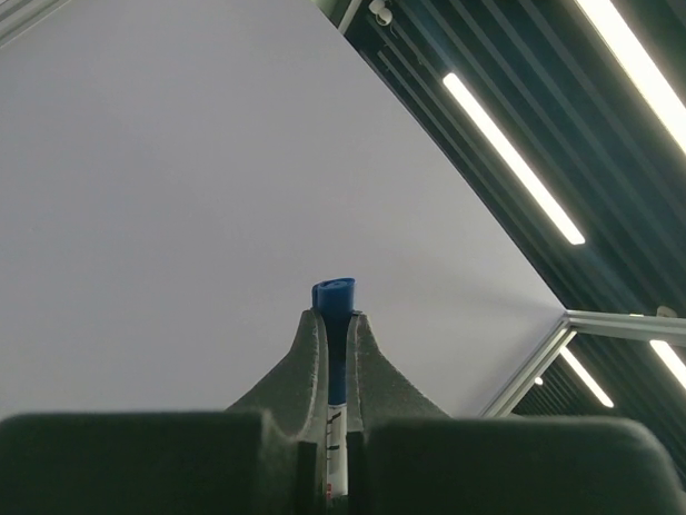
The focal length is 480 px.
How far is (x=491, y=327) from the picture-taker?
934 millimetres

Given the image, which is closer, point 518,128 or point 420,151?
point 420,151

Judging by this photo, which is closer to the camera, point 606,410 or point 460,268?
point 460,268

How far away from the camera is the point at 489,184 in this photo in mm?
3154

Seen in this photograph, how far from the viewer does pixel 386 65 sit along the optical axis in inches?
118.13

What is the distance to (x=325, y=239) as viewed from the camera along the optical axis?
85.2cm

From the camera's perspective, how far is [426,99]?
3029mm

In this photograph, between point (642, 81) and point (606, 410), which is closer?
point (642, 81)

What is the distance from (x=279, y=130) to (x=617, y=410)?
403.5 cm

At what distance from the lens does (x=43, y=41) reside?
2.454 ft

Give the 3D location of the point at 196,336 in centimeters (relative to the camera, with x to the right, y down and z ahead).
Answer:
(-24.2, 13.0, 78.9)

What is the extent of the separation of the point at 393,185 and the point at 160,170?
1.328 feet

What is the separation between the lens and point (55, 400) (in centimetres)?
72.9

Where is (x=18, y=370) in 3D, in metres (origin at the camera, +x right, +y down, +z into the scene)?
(-0.489, 0.171, 0.718)

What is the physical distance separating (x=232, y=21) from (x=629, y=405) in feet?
13.193

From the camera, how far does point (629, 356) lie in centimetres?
334.7

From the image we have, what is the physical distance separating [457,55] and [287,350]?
2351 millimetres

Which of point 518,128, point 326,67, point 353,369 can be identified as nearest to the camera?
point 353,369

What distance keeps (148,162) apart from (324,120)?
0.307 meters

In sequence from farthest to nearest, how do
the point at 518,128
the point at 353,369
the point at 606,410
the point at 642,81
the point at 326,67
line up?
1. the point at 606,410
2. the point at 518,128
3. the point at 642,81
4. the point at 326,67
5. the point at 353,369

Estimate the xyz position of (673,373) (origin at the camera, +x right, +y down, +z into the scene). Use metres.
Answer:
(2.202, 0.771, 3.115)

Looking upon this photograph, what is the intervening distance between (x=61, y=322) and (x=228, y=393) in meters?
0.281

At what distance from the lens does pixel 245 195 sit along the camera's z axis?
0.818m
